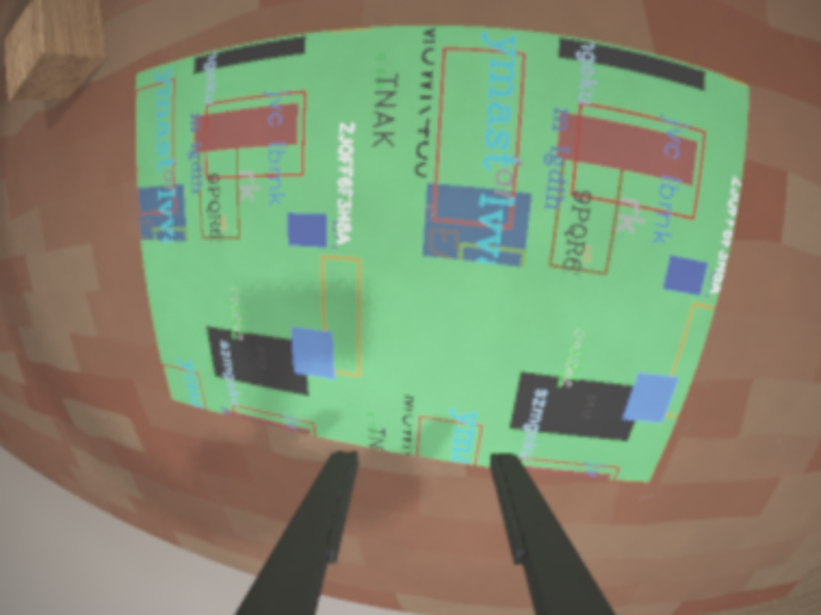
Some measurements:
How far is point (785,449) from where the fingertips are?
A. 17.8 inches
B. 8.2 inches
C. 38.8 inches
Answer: B
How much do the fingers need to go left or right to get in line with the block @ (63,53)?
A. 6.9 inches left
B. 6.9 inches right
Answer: A
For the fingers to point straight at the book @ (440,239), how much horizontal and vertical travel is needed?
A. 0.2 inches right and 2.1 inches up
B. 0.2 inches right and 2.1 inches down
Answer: A
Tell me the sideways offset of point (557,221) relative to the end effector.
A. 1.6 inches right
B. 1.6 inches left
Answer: A
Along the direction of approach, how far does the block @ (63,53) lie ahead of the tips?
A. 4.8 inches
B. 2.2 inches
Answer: B
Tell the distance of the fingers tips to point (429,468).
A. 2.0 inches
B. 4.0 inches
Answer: B
